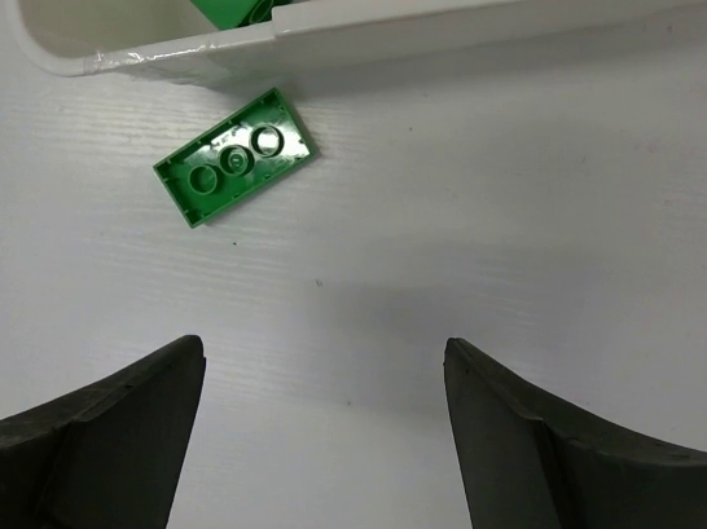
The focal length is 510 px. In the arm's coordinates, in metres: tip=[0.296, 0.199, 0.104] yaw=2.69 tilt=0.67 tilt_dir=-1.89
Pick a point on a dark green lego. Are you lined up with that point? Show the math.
Dark green lego: at (233, 1)
Going straight down, the gripper lands at: (349, 284)
Error right in the image ≈ -0.039 m
Error up in the image ≈ 0.111 m
Image right, in the arm's axes = (cos(yaw), sin(yaw)) = (cos(2.69), sin(2.69)) = (-0.900, 0.436)
Image up, in the arm's axes = (-sin(yaw), cos(yaw)) = (-0.436, -0.900)
Move = error right * image right + error up * image up = -0.039 * (-0.900, 0.436) + 0.111 * (-0.436, -0.900) = (-0.013, -0.117) m
New position = tip + move = (0.296, 0.199) + (-0.013, -0.117) = (0.283, 0.082) m
Length of the move = sqrt((-0.013)^2 + (-0.117)^2) = 0.118 m
Lined up (within 0.02 m)? 0.118 >= 0.02, so no
